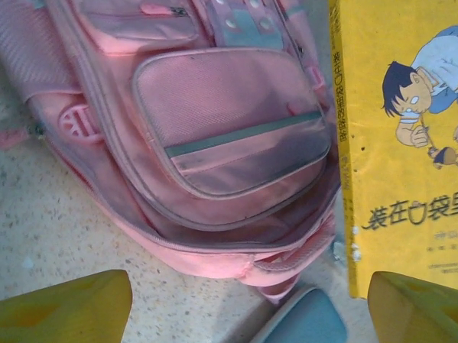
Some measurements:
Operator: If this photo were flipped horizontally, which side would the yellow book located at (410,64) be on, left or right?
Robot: left
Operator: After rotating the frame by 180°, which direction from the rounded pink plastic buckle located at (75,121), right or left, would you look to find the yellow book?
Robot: left
